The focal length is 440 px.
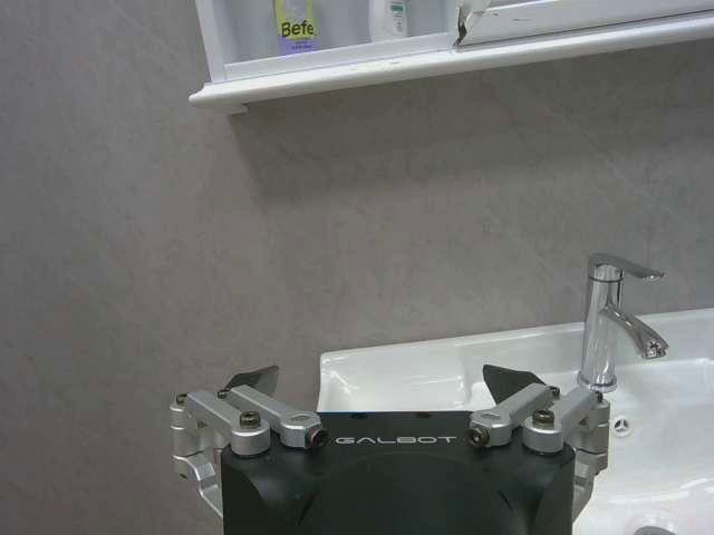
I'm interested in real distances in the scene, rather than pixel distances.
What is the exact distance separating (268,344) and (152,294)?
192 millimetres

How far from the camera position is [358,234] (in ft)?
2.084

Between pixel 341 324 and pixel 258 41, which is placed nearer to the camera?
pixel 258 41

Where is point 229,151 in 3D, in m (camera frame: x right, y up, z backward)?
(-0.179, 0.170, -0.607)

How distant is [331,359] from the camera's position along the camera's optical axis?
2.190 feet

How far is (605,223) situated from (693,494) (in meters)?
0.365

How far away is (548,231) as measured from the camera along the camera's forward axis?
629 millimetres

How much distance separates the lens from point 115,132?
23.77 inches

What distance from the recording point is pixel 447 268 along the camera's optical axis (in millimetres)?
647

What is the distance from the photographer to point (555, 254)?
25.15 inches

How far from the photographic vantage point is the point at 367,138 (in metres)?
0.598

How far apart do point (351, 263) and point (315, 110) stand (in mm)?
218

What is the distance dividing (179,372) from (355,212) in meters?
0.385

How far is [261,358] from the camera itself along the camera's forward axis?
2.276ft

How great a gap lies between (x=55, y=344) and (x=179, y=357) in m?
0.200

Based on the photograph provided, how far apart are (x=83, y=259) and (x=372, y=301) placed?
0.439 meters

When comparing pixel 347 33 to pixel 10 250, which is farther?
pixel 10 250

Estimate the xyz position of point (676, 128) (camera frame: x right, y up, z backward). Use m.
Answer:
(0.432, 0.197, -0.588)

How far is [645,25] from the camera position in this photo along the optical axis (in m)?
0.455

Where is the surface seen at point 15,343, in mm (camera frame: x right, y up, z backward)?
(-549, -113, -696)
